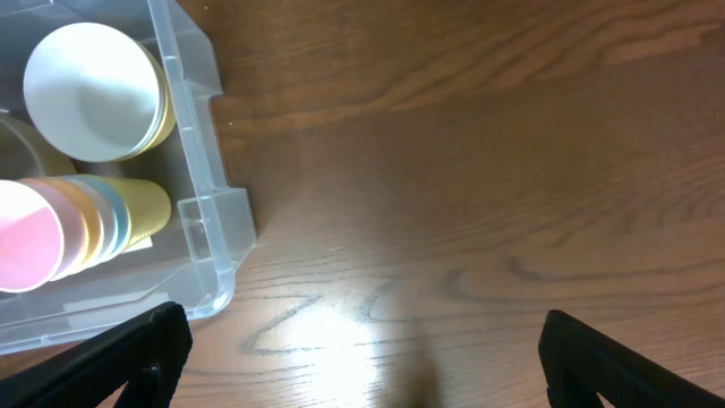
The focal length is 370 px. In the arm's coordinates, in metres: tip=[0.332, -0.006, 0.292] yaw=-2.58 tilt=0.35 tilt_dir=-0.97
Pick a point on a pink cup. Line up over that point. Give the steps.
Pink cup: at (31, 231)
Spot straight below the gripper: (364, 213)
Error right in the image: about -0.221 m
Error up in the image: about 0.002 m
Image right, in the arm's axes = (cos(yaw), sin(yaw)) = (cos(-2.58), sin(-2.58)) = (-0.846, -0.533)
Image up, in the arm's axes = (-sin(yaw), cos(yaw)) = (0.533, -0.846)
Move = error right * image right + error up * image up = -0.221 * (-0.846, -0.533) + 0.002 * (0.533, -0.846) = (0.188, 0.116) m
New position = tip + move = (0.332, -0.006) + (0.188, 0.116) = (0.520, 0.110) m
Distance to move = sqrt(0.188^2 + 0.116^2) = 0.221 m
Lined up to begin with (within 0.02 m)? 0.221 >= 0.02, so no
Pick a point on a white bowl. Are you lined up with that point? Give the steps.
White bowl: at (92, 86)
Spot straight below the gripper: (364, 213)
Error right in the image: about -0.256 m
Error up in the image: about 0.122 m
Image right, in the arm's axes = (cos(yaw), sin(yaw)) = (cos(-2.58), sin(-2.58)) = (-0.846, -0.533)
Image up, in the arm's axes = (-sin(yaw), cos(yaw)) = (0.533, -0.846)
Move = error right * image right + error up * image up = -0.256 * (-0.846, -0.533) + 0.122 * (0.533, -0.846) = (0.282, 0.033) m
New position = tip + move = (0.332, -0.006) + (0.282, 0.033) = (0.614, 0.027) m
Distance to move = sqrt(0.282^2 + 0.033^2) = 0.284 m
Lined up (within 0.02 m)? 0.284 >= 0.02, so no
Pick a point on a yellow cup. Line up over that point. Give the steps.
Yellow cup: at (142, 193)
Spot straight below the gripper: (364, 213)
Error right in the image: about -0.210 m
Error up in the image: about 0.022 m
Image right, in the arm's axes = (cos(yaw), sin(yaw)) = (cos(-2.58), sin(-2.58)) = (-0.846, -0.533)
Image up, in the arm's axes = (-sin(yaw), cos(yaw)) = (0.533, -0.846)
Move = error right * image right + error up * image up = -0.210 * (-0.846, -0.533) + 0.022 * (0.533, -0.846) = (0.189, 0.093) m
New position = tip + move = (0.332, -0.006) + (0.189, 0.093) = (0.521, 0.087) m
Distance to move = sqrt(0.189^2 + 0.093^2) = 0.211 m
Lined up to begin with (within 0.02 m)? 0.211 >= 0.02, so no
